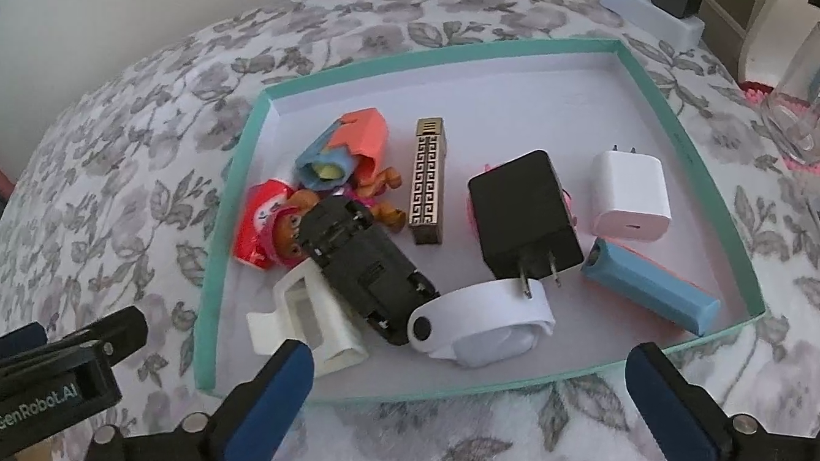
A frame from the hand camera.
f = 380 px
First claim: the white power strip is not nearer the camera than the white plastic clip. Second claim: the white plastic clip is not nearer the camera than the white power strip. Which is mistaken, the first claim or the second claim? Answer: the second claim
If you listed the objects in the order a Hebrew reader scans a line, which comes last, the white power strip or the black charger? Answer: the black charger
If you push the white power strip toward the centre of the photo, on which side of it are you, right or left? Answer: right
Is a right pan the correct fix for the teal tray near <205, 289> being off-centre? Answer: no
With the camera looking straight north, which compass direction, west or east, leads from the black charger toward the white plastic clip? Answer: west
